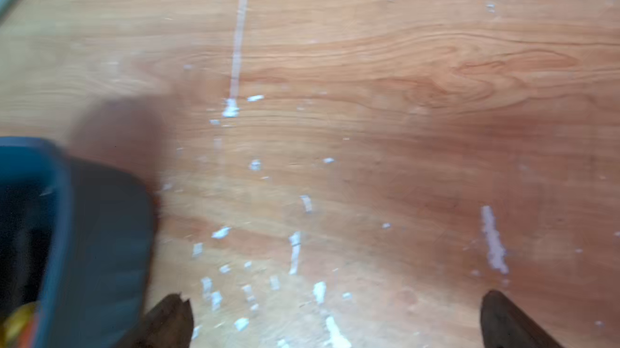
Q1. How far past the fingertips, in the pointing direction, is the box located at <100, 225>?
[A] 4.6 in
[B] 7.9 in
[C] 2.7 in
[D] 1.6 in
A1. [C] 2.7 in

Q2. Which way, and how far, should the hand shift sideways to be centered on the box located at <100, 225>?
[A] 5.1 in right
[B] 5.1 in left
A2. [B] 5.1 in left

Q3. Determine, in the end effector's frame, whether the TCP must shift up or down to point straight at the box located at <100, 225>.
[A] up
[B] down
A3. [B] down

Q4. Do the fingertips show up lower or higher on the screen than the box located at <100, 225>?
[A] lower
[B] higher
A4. [A] lower

